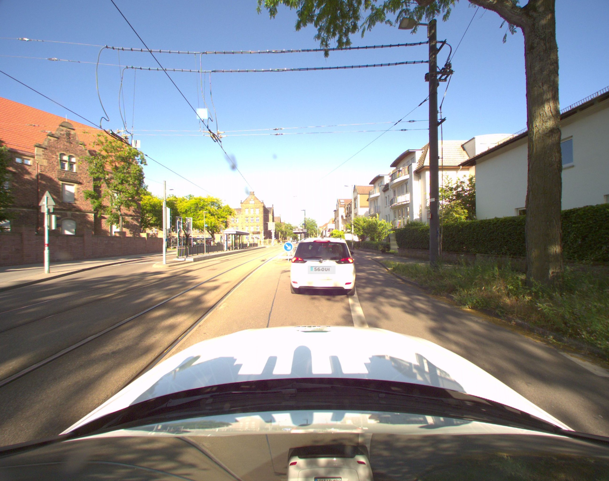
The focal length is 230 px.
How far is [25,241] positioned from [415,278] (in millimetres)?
24022

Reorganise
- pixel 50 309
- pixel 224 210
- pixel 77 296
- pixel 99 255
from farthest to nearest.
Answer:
pixel 224 210
pixel 99 255
pixel 77 296
pixel 50 309

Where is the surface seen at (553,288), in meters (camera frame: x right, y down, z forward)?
(4.75, 0.94, 4.41)

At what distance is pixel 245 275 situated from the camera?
10.4 meters

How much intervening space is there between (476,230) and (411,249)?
640cm

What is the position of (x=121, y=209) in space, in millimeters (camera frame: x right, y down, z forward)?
(-29895, -4614, 36375)

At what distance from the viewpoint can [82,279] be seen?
9.89 meters

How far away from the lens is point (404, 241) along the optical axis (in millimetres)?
17836

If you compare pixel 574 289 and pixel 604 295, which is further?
pixel 574 289

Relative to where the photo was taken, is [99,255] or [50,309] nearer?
[50,309]

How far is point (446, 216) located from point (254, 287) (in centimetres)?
1670

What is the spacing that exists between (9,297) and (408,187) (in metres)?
28.6

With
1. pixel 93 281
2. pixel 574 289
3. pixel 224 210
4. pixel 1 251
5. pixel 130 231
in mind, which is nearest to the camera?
pixel 574 289

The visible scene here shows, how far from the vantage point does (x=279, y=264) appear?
48.3 ft

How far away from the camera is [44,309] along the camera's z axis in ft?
18.2

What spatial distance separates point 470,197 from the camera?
1751 centimetres

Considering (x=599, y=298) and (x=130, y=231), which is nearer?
(x=599, y=298)

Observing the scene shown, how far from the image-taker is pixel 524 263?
486cm

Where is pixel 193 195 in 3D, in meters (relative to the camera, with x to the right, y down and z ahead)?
(-29.57, -11.12, 58.64)

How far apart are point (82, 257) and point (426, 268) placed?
2662 centimetres

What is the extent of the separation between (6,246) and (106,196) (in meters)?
20.1

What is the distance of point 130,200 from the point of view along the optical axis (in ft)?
111

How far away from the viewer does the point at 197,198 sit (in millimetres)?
52465
